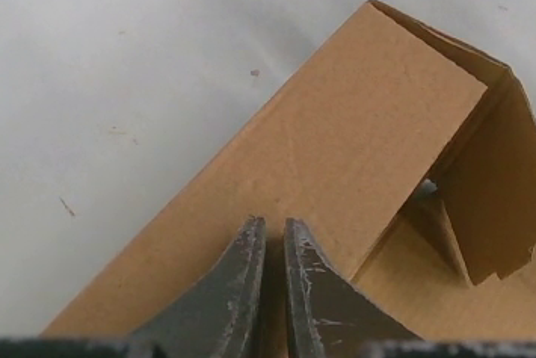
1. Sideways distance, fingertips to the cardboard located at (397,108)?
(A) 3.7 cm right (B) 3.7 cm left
A
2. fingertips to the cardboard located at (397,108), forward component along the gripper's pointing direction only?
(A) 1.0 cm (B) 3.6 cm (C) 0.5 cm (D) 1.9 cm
B
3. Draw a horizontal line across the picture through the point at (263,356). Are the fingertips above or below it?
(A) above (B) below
A
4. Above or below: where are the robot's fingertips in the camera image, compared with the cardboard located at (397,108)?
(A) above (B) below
B
